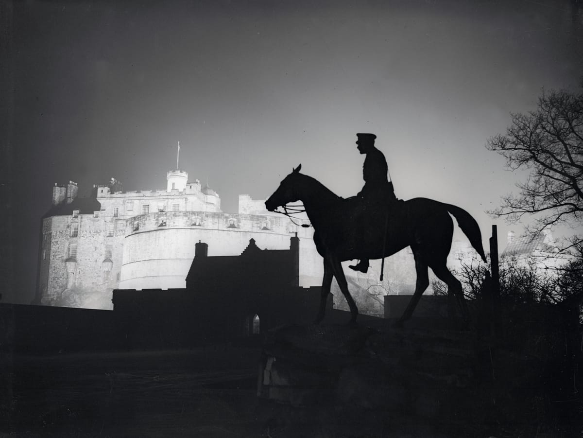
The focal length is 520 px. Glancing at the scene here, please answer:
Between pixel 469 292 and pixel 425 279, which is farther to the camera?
pixel 469 292

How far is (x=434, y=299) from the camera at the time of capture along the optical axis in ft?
107

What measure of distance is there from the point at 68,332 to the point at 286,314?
13.4 m

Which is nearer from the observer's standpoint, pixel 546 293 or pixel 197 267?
pixel 546 293

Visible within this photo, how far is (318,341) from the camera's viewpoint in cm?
695

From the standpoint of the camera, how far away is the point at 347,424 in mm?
6328

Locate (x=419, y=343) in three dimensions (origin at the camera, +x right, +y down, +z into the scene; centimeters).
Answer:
(162, 159, 661)

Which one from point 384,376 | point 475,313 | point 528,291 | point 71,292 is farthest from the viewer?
point 71,292

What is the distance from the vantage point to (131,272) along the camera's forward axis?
185ft

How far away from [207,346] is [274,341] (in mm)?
21500

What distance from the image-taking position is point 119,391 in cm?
884

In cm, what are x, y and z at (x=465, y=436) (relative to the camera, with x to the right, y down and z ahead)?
(204, 255, 608)

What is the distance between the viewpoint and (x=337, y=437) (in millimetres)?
6133

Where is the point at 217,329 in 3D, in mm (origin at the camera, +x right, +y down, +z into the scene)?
(-4777, 7157, 33656)

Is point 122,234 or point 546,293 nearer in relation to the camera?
point 546,293

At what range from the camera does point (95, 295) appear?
233 ft

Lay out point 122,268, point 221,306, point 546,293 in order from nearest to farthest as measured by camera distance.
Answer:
point 546,293 → point 221,306 → point 122,268

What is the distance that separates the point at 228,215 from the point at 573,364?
149ft

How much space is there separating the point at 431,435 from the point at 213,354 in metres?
16.3

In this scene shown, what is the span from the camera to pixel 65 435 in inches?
231

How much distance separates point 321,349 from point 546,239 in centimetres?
5803

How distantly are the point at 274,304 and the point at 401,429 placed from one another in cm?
2772

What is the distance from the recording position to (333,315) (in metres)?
30.8
